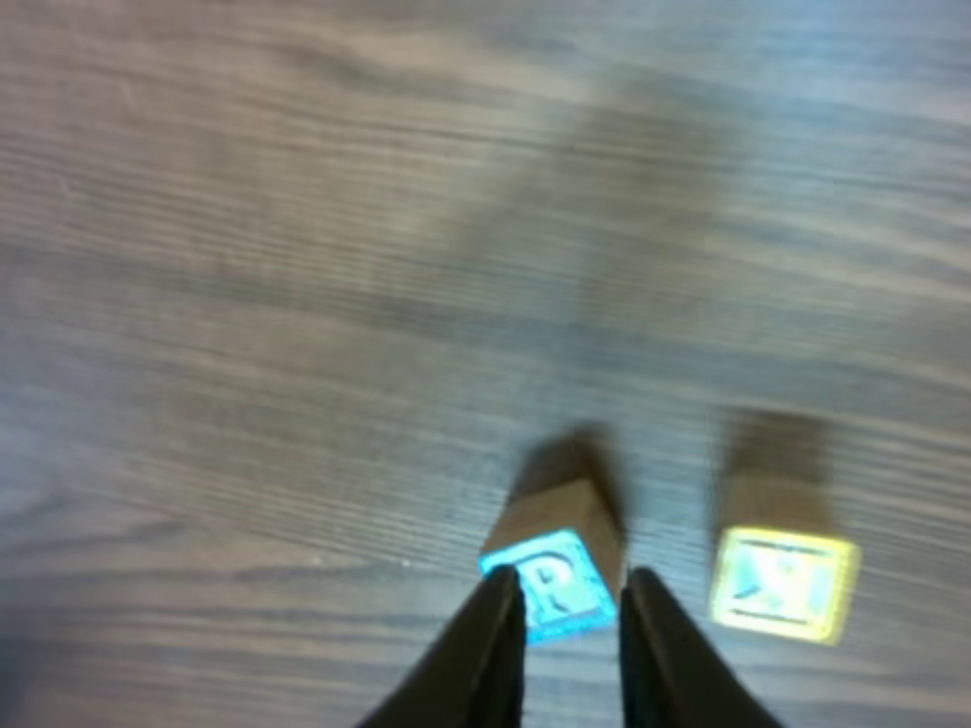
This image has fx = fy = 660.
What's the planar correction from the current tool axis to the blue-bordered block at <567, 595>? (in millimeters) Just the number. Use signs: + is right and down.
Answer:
[-1, 55]
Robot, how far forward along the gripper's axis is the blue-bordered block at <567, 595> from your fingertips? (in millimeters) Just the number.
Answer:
57
